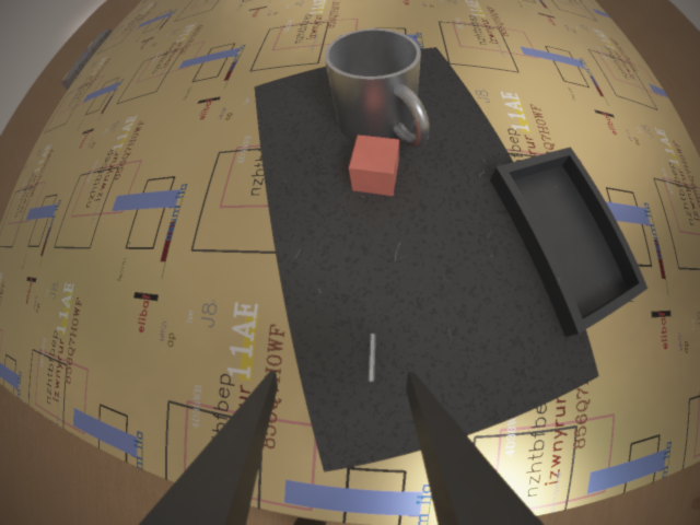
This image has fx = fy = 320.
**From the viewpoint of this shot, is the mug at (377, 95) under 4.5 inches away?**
No.

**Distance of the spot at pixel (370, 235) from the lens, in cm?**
Depth: 24.6 centimetres.

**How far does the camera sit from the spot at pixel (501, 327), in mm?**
Approximately 213 millimetres.

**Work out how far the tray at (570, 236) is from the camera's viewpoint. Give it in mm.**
Close to 226 millimetres.

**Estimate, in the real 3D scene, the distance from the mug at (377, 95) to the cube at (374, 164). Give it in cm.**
roughly 5.3 centimetres

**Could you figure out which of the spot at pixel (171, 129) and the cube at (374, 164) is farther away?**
The spot at pixel (171, 129) is deeper.

